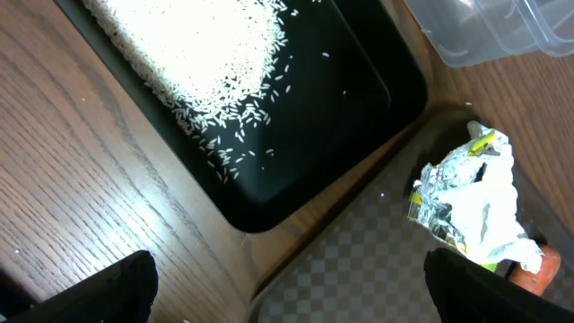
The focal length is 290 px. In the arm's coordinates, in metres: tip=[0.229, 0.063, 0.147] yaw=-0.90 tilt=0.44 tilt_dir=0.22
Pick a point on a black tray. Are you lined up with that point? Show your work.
Black tray: pixel (332, 126)
Where the gripper would land: (251, 189)
Offset right in the picture ≈ 0.069 m
Offset up in the picture ≈ 0.055 m
Picture right, in the arm's axes = (cos(yaw), sin(yaw)) = (cos(-0.90), sin(-0.90)) = (0.622, -0.783)
Picture up, in the arm's axes = (-sin(yaw), cos(yaw)) = (0.783, 0.622)
Move = offset right × picture right + offset up × picture up = 0.069 × (0.622, -0.783) + 0.055 × (0.783, 0.622) = (0.086, -0.020) m
Goal = tip + move = (0.229, 0.063) + (0.086, -0.020) = (0.315, 0.043) m
Distance to move = √(0.086² + (-0.020)²) = 0.088 m
Lined up (within 0.02 m)? 0.088 ≥ 0.02, so no
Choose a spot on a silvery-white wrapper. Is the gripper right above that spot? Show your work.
Silvery-white wrapper: pixel (467, 207)
Where the gripper would land: (251, 189)
Offset right in the picture ≈ 0.185 m
Offset up in the picture ≈ -0.015 m
Picture right, in the arm's axes = (cos(yaw), sin(yaw)) = (cos(-0.90), sin(-0.90)) = (0.622, -0.783)
Picture up, in the arm's axes = (-sin(yaw), cos(yaw)) = (0.783, 0.622)
Move = offset right × picture right + offset up × picture up = 0.185 × (0.622, -0.783) + (-0.015) × (0.783, 0.622) = (0.103, -0.154) m
Goal = tip + move = (0.229, 0.063) + (0.103, -0.154) = (0.332, -0.091) m
Distance to move = √(0.103² + (-0.154)²) = 0.185 m
Lined up (within 0.02 m)? 0.185 ≥ 0.02, so no
